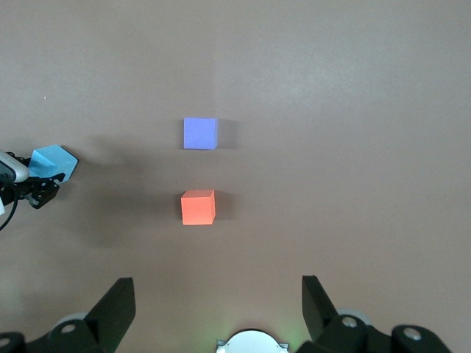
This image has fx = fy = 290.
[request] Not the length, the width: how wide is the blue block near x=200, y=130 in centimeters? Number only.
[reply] 6.5
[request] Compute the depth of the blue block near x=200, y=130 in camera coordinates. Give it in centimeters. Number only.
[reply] 55.4
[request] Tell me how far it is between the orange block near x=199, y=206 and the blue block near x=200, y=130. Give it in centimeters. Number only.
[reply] 15.6
